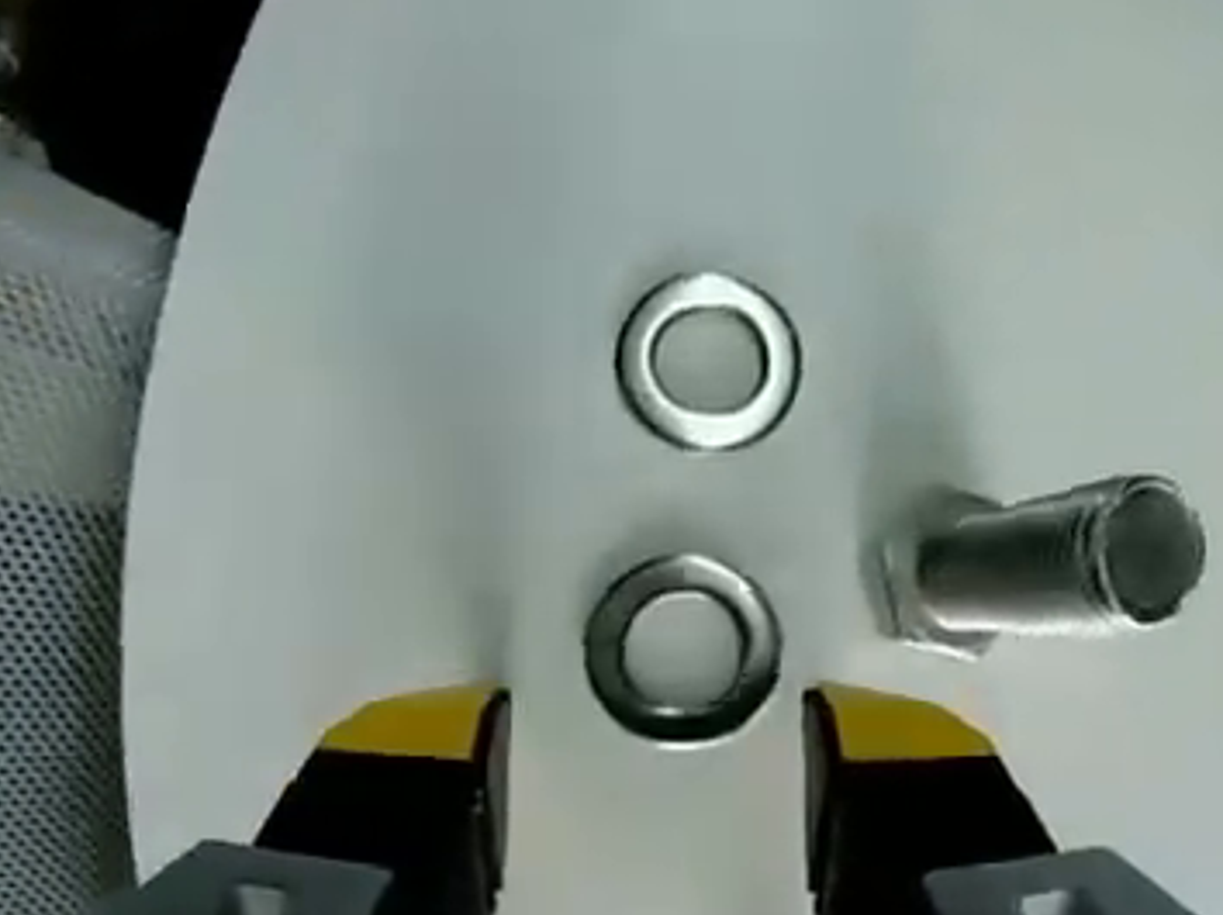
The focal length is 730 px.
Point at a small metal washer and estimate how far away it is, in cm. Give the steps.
Location: (699, 291)
Opposite edges: (620, 362), (799, 362)
Apparent size = 799 - 620 = 179 px
True size ~ 3.5 cm
Distance = focal length * true size / apparent size = 730 * 3.5 / 179 = 14.3 cm
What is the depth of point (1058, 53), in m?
0.169
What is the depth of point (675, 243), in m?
0.152
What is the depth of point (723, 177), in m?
0.156
